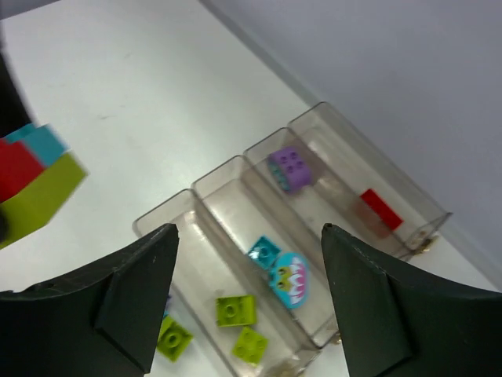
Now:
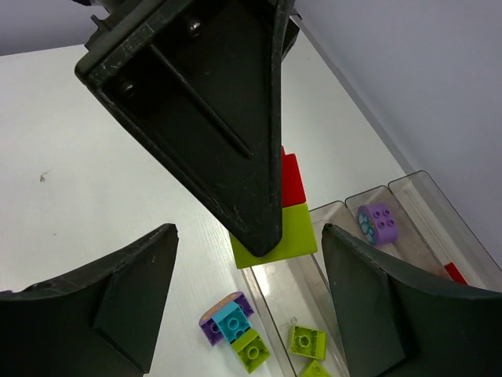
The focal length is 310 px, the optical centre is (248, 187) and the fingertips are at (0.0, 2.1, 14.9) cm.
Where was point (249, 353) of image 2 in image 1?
[168, 342]
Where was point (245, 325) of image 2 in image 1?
[164, 313]
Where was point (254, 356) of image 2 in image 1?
[175, 343]
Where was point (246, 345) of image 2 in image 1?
[163, 334]
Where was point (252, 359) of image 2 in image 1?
[173, 347]
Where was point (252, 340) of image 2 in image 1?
[169, 327]
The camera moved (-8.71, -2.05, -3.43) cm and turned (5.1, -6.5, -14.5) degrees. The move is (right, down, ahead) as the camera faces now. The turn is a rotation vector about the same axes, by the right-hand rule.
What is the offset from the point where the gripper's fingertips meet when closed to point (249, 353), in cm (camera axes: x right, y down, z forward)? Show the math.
Match in image 1: (168, 342)
Lens distortion: small
Corrected for the turn = (168, 342) rotated by (-5.1, 6.5, 14.5) degrees = (161, 351)
Parallax in x = 161 - 249 = -88 px
Pixels from centre = 161 - 248 = -87 px
Depth = (focal length * move right - pixels from centre * move ahead) / parallax = (310 * (-8.71) - (-87) * (-3.43)) / (-88) = (-2700.1 - 298.41) / (-88) = -2998.51 / (-88) = 34.1 cm
Right of the camera: about 0.1 cm
Down from the camera: about 18.5 cm
Offset = (right, down, depth) - fingertips = (0.1, 18.5, 34.1) - (0.0, 2.1, 14.9) = (0.1, 16.4, 19.2) cm
Between the fingers? no
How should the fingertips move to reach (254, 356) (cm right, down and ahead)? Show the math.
Match in image 1: (175, 343)
Lens distortion: small
Corrected for the turn = (175, 343) rotated by (-5.1, 6.5, 14.5) degrees = (168, 354)
Parallax in x = 168 - 254 = -86 px
Pixels from centre = 168 - 248 = -80 px
Depth = (focal length * move right - pixels from centre * move ahead) / parallax = (310 * (-8.71) - (-80) * (-3.43)) / (-86) = (-2700.1 - 274.4) / (-86) = -2974.5 / (-86) = 34.6 cm
Right of the camera: about 0.7 cm
Down from the camera: about 19.1 cm
Offset = (right, down, depth) - fingertips = (0.7, 19.1, 34.6) - (0.0, 2.1, 14.9) = (0.7, 17.0, 19.7) cm
Between the fingers? no
